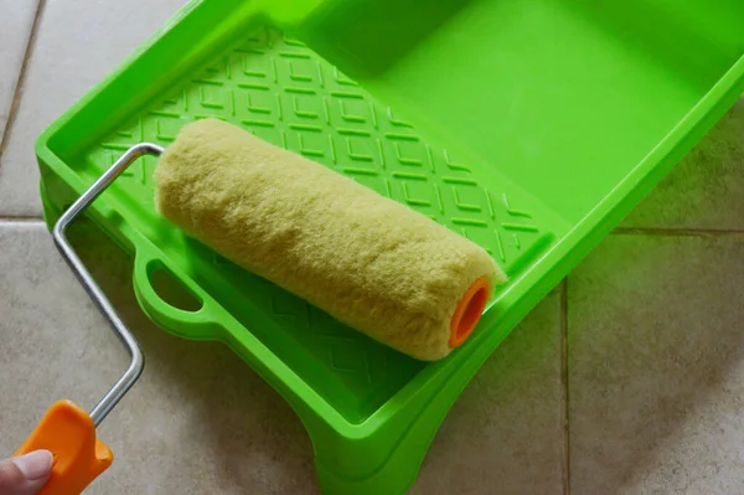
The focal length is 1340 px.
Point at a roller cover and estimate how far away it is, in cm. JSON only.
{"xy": [325, 238], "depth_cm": 65.0}
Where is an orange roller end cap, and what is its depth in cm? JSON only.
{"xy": [469, 312], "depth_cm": 65.5}
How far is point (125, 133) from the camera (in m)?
0.76
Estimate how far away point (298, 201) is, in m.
0.66
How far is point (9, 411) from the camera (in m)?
0.72
